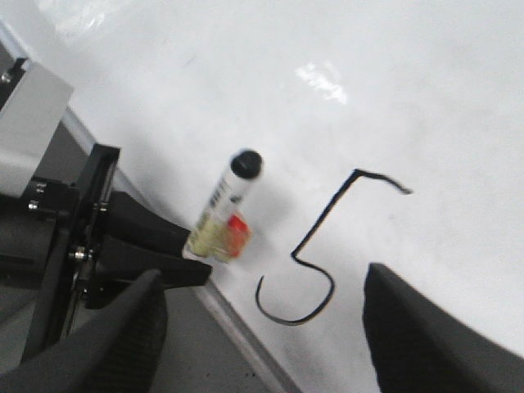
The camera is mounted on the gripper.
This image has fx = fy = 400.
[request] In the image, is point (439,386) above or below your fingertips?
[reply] Below
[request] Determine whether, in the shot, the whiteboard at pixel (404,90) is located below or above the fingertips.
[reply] Above
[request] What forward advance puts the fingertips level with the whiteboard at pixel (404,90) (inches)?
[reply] Roughly 5.0 inches
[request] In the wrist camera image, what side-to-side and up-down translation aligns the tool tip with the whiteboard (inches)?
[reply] Right: 3.1 inches and up: 1.7 inches
